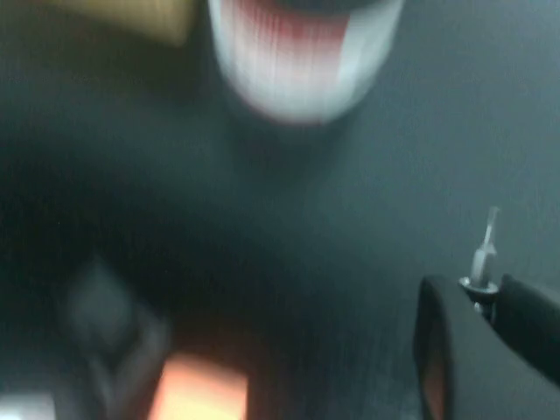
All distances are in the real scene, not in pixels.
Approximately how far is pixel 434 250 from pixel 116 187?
205 mm

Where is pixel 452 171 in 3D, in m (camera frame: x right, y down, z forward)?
(0.110, -0.031, 0.336)

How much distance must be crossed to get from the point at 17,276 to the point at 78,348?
0.060 metres

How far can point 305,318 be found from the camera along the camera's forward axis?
325 millimetres

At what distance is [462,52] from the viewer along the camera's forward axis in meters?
0.355

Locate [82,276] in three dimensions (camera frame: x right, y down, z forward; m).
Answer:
(-0.121, 0.034, 0.330)

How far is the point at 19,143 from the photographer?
34.8 centimetres

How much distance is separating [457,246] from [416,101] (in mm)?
98

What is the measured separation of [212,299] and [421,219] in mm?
141

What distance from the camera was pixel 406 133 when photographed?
0.344 metres

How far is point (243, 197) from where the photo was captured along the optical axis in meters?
0.341

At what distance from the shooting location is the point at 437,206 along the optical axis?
0.334 meters

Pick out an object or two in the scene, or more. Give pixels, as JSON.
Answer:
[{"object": "driver", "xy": [483, 254]}]

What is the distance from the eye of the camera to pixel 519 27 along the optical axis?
36.0 cm

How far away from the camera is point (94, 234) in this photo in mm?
337
